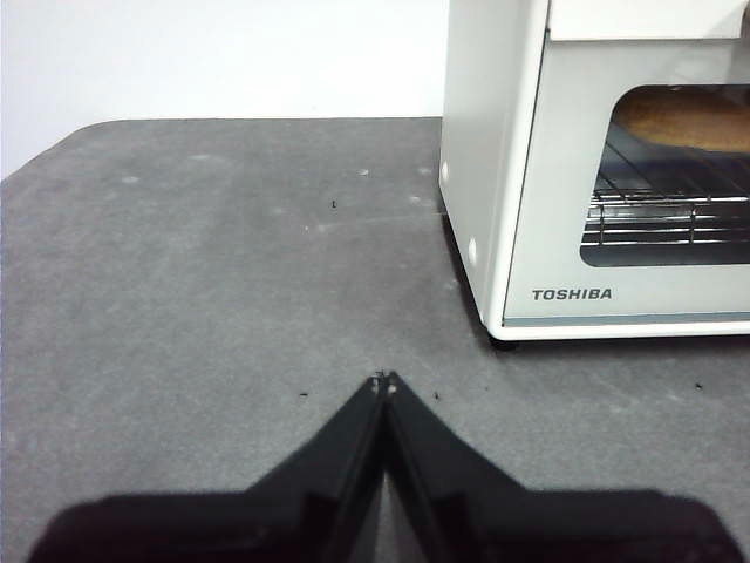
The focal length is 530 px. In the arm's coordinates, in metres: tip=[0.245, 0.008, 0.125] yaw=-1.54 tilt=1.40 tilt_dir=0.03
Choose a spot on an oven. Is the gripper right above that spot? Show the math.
Oven: pixel (585, 176)
Spot straight below the gripper: below the picture
Offset right in the picture: about 0.088 m
Offset up in the picture: about 0.134 m
Picture right, in the arm's axes = (cos(yaw), sin(yaw)) = (cos(-1.54), sin(-1.54)) = (0.031, -1.000)
Picture up, in the arm's axes = (-sin(yaw), cos(yaw)) = (1.000, 0.031)
Move = offset right * picture right + offset up * picture up = 0.088 * (0.031, -1.000) + 0.134 * (1.000, 0.031) = (0.137, -0.084) m
Target = tip + move = (0.245, 0.008) + (0.137, -0.084) = (0.382, -0.076) m
Distance to move = sqrt(0.137^2 + (-0.084)^2) = 0.161 m
Lined up (within 0.02 m)? 0.161 >= 0.02, so no
